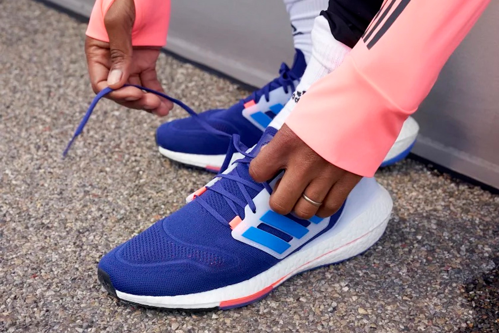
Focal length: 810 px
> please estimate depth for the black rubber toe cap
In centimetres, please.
71.5
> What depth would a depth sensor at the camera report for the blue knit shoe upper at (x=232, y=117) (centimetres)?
88.4
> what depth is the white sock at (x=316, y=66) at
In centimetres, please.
70.8
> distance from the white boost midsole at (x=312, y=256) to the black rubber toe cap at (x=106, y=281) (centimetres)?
19.1
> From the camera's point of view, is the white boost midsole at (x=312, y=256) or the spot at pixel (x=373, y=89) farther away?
white boost midsole at (x=312, y=256)
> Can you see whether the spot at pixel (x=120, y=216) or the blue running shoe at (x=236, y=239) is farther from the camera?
spot at pixel (x=120, y=216)
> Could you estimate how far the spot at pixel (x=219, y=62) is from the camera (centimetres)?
115.8
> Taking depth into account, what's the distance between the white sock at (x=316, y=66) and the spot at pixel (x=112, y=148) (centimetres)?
34.7
